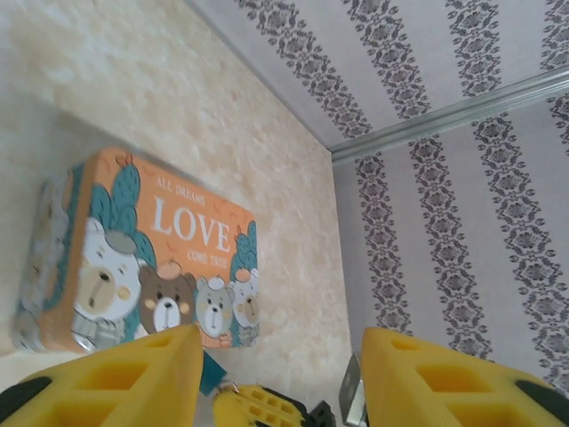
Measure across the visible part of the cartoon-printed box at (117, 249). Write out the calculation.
Actual size ≈ 18.3 cm
Edges: (30, 249), (256, 249)
Apparent size = 256 − 30 = 226 px
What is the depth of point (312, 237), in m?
0.648
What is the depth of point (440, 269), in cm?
70.6
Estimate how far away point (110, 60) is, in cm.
33.7
